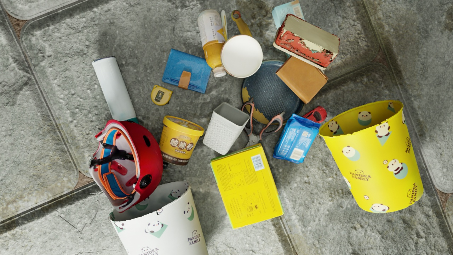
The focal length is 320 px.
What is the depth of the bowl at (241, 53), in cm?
89.2
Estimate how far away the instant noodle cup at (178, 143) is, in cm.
92.6
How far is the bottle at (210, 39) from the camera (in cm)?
93.3
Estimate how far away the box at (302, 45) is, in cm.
89.1
